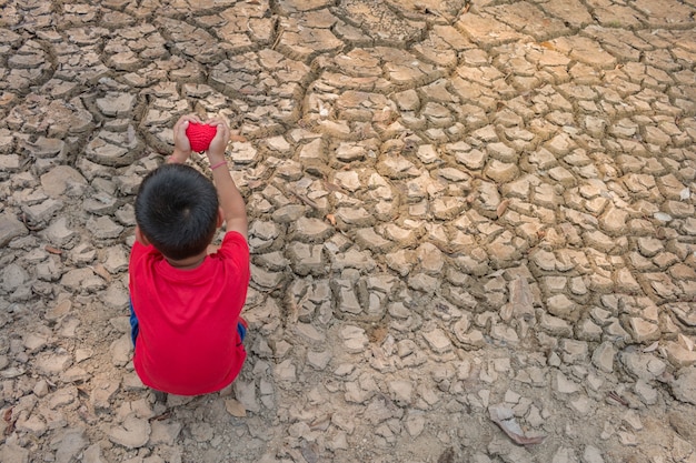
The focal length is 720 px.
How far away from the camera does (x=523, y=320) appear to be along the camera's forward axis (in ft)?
7.96

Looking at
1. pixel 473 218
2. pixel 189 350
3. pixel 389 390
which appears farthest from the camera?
pixel 473 218

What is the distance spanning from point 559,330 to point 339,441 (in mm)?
851

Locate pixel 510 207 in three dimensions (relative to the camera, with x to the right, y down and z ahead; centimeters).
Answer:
(63, -9, 277)

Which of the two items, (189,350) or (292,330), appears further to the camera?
(292,330)

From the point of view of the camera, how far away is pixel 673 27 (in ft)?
12.4

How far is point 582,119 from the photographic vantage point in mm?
3156

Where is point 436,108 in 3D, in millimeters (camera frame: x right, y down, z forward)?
(384, -536, 3115)

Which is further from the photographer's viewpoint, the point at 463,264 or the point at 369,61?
the point at 369,61

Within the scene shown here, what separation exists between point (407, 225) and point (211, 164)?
0.86 metres

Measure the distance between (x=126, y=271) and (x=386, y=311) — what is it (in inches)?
34.6

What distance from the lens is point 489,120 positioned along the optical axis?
310 centimetres

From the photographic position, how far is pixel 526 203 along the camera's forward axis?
109 inches

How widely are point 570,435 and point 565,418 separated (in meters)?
0.06

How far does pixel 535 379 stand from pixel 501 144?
3.58 feet

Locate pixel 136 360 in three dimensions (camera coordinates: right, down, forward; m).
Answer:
(-0.61, 0.37, 2.05)

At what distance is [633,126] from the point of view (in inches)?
124

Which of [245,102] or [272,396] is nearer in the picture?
[272,396]

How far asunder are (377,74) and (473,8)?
82 cm

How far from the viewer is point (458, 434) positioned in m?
2.13

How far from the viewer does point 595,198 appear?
284 centimetres

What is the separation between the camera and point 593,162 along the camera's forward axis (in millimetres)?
2982

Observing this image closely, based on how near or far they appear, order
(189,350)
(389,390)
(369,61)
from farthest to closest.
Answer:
(369,61) > (389,390) > (189,350)
